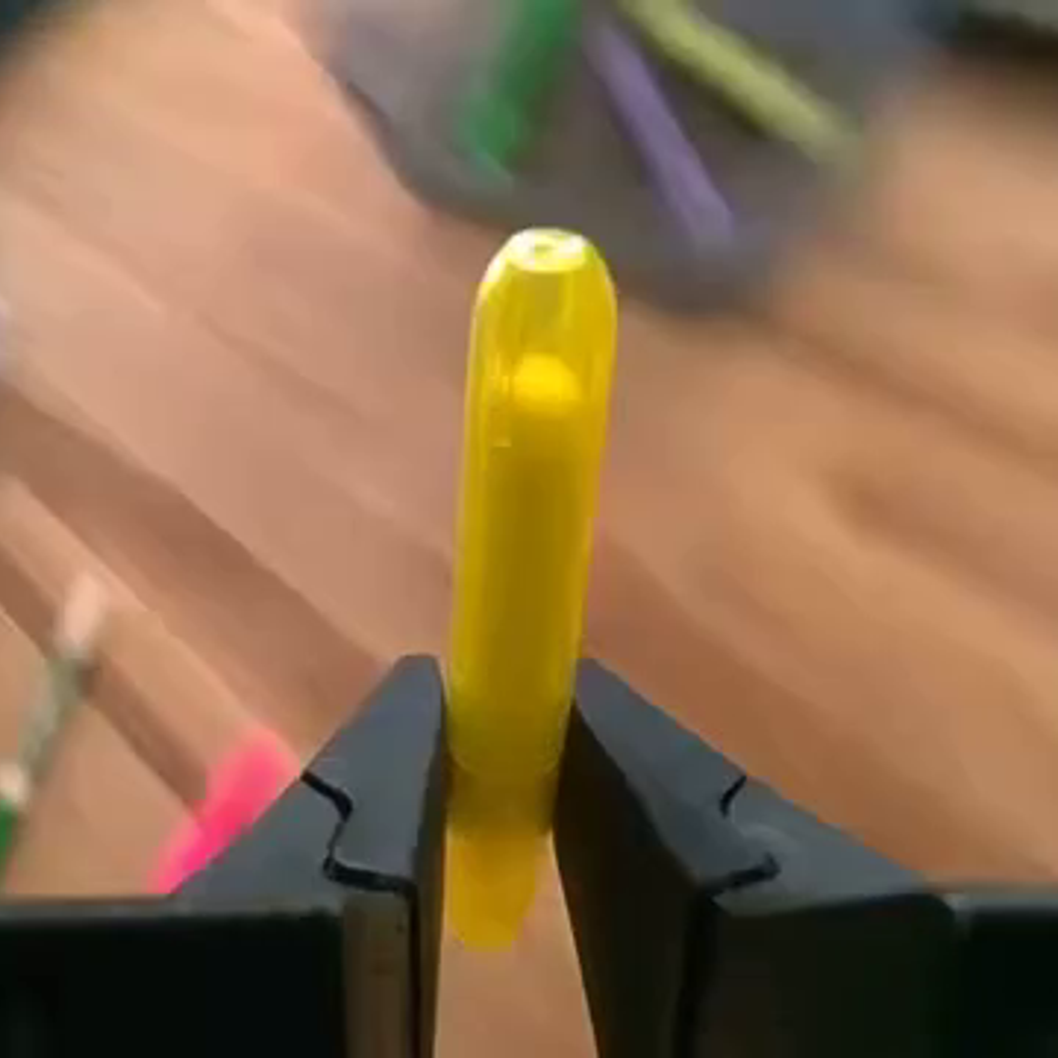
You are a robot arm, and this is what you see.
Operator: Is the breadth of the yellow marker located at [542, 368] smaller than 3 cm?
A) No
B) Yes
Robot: B)
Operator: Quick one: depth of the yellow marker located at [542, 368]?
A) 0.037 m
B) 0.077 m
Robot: B)
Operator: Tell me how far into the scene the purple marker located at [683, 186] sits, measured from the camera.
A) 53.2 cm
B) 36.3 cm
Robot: B)
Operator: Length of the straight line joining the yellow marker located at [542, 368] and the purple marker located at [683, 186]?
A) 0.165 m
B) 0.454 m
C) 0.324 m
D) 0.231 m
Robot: C)
